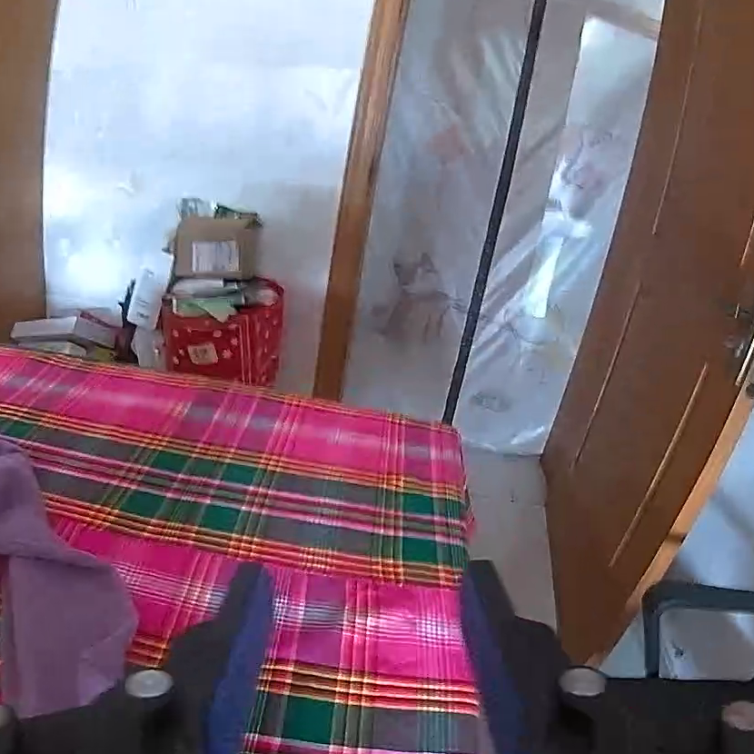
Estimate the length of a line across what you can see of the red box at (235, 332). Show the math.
Actual span ≈ 31.4 cm
Edges: (163, 332), (282, 332)
Span in the image = 282 − 163 = 119 px
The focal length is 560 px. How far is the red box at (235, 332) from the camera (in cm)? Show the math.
Distance from the camera = focal length × actual span ÷ span in the image = 560 × 31.4 ÷ 119 = 147.8 cm
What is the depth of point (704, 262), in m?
0.937
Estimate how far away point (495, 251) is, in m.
1.712
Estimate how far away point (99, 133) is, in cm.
133.1
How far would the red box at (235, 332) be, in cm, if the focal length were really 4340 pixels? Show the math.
Distance from the camera = focal length × actual span ÷ span in the image = 4340 × 31.4 ÷ 119 = 1145.2 cm
